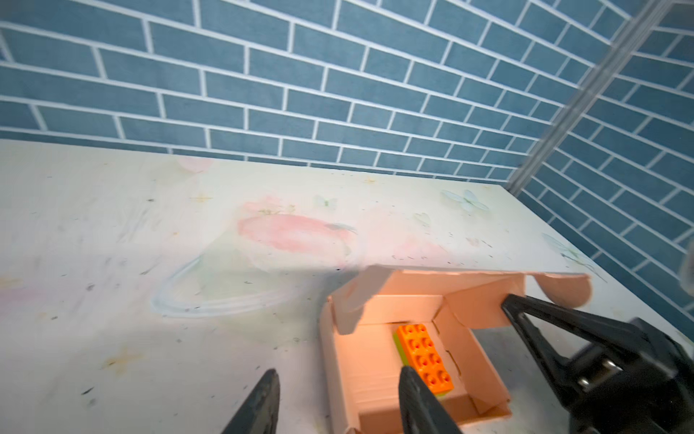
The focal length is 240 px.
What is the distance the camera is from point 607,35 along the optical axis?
0.527 meters

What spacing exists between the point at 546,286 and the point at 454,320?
0.101 m

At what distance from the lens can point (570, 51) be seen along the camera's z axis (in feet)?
1.725

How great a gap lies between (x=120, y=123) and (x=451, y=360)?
566 mm

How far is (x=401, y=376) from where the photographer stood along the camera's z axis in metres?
0.086

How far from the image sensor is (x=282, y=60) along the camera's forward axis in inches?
15.26

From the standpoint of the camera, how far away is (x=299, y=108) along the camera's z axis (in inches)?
17.42

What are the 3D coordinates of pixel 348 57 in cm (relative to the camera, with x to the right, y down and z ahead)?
(1.8, -28.3, 41.1)

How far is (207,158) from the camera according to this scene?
0.435 metres

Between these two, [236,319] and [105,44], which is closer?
[236,319]

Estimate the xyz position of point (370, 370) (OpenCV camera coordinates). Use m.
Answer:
(0.033, 0.126, 0.245)

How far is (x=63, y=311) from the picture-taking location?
0.216 metres

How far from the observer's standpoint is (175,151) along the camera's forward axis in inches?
16.98

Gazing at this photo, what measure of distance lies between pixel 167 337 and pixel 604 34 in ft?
3.032

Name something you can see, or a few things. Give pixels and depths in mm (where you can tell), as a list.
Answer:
- orange toy brick (424,357): 250 mm
- lid (424,282)

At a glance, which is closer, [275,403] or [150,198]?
[275,403]

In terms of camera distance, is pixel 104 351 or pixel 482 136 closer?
pixel 104 351

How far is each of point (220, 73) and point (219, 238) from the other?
24.8 centimetres
